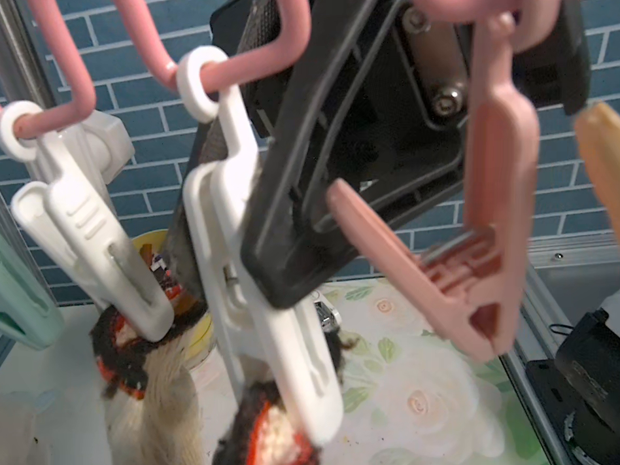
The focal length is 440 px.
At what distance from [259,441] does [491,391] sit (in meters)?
0.526

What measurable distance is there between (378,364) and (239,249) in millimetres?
527

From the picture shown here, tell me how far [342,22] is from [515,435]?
0.521m

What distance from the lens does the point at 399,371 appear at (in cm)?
57.2

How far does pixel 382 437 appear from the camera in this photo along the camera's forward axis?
1.667 feet

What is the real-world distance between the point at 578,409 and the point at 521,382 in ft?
0.241

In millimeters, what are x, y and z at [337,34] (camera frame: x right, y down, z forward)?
(5, -38, 90)

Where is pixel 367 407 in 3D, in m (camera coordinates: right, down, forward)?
(0.060, 0.188, 0.534)

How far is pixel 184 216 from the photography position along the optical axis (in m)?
0.095

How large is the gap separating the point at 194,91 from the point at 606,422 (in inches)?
19.23

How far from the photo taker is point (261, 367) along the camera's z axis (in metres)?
0.094

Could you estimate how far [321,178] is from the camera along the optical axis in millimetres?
90

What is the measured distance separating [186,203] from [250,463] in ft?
0.157

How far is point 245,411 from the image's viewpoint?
86 millimetres

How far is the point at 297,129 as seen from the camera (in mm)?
85

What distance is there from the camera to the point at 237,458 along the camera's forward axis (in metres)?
0.080

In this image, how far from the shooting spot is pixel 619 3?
1.838 feet

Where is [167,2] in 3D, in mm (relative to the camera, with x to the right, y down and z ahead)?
(-179, -266, 510)
